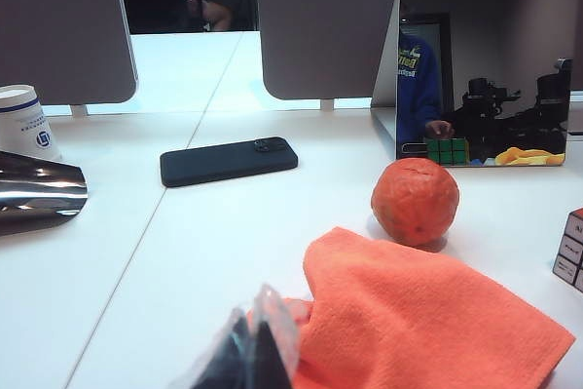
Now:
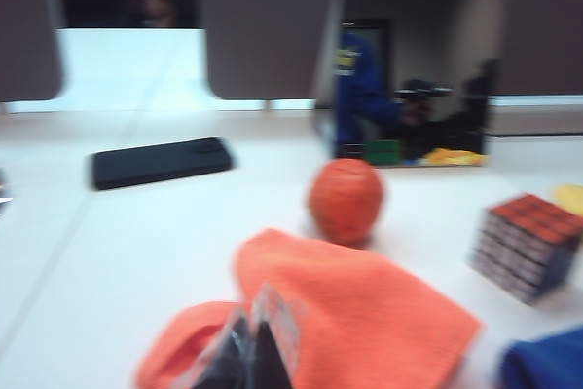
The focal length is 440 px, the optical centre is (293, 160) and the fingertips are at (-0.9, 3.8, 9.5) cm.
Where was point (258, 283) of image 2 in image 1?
[330, 283]
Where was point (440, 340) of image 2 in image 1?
[528, 352]
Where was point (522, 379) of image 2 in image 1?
out of view
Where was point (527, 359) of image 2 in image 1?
out of view
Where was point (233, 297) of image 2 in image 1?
[303, 296]
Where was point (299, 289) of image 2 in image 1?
[372, 290]
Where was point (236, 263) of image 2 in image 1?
[307, 263]
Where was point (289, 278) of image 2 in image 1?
[361, 279]
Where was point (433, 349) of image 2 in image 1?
[521, 361]
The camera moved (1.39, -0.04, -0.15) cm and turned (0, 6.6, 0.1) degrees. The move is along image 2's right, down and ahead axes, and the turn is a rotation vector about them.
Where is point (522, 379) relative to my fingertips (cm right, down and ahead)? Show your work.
Same point in image 1: out of view, so can't triangulate
Depth ≈ 25.6 cm
Right of the camera = (x - centre x) * depth / focal length = (522 - 293) * 25.6 / 440 = 13.3 cm
Down from the camera = (y - centre y) * depth / focal length = (379 - 160) * 25.6 / 440 = 12.7 cm
Offset = (right, down, depth) - fingertips = (13.3, 12.7, 25.6) - (-0.9, 3.8, 9.5) = (14.2, 8.9, 16.1) cm
Would closing now pinch that exact spot? no
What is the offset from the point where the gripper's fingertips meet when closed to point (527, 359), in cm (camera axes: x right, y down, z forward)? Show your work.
Same point in image 1: out of view, so can't triangulate
Depth ≈ 25.5 cm
Right of the camera ≈ 13.4 cm
Down from the camera ≈ 11.4 cm
Offset = (right, down, depth) - fingertips = (13.4, 11.4, 25.5) - (-0.9, 3.8, 9.5) = (14.3, 7.6, 16.0) cm
Would closing now pinch that exact spot? no
